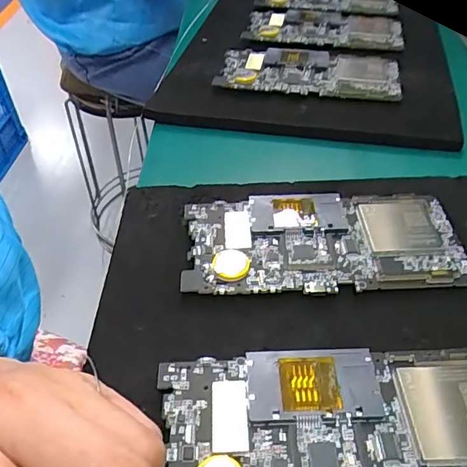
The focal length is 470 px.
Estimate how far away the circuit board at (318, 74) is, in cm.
40.5
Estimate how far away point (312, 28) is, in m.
0.457
